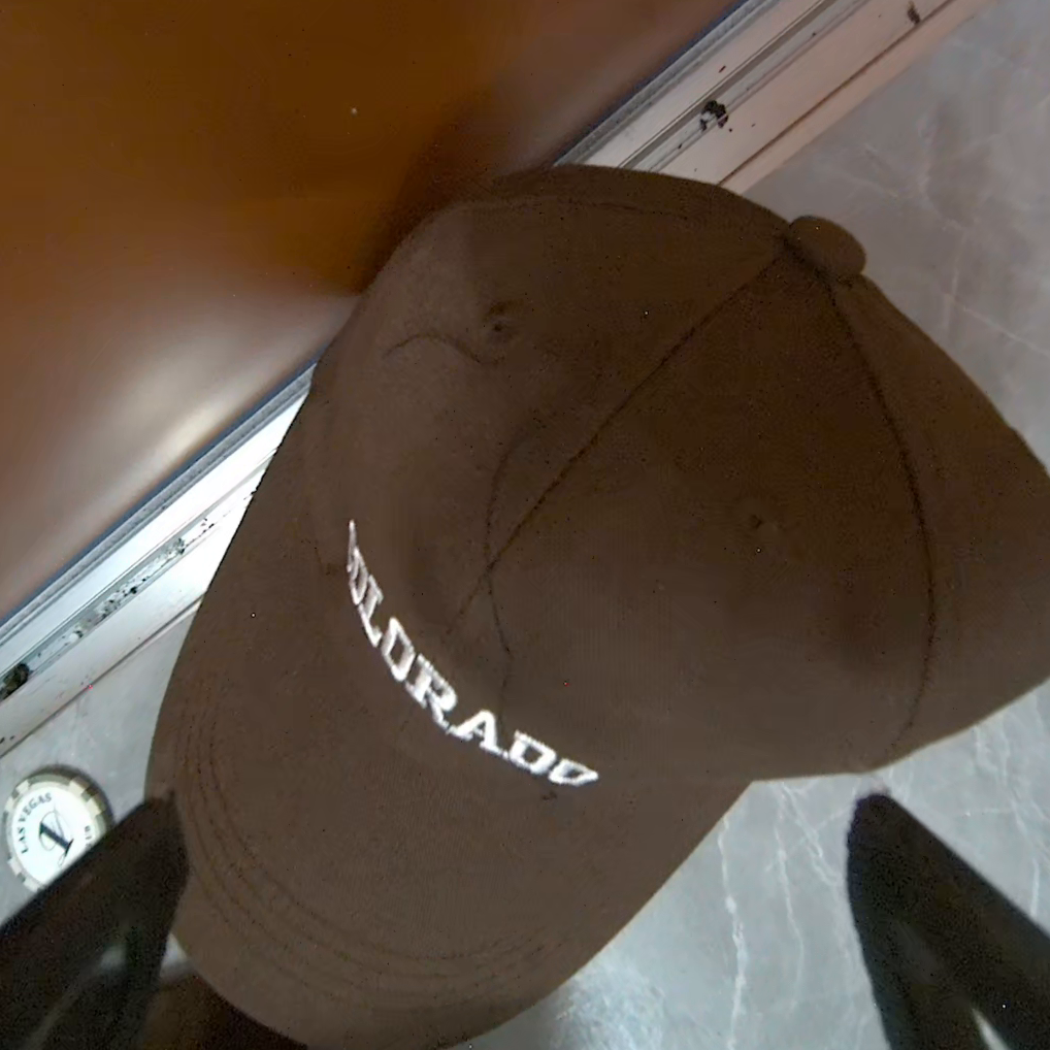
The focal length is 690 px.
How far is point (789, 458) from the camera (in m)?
0.12
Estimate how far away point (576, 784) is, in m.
0.17
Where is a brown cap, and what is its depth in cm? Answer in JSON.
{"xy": [654, 544], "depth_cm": 11.4}
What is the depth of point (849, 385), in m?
0.12
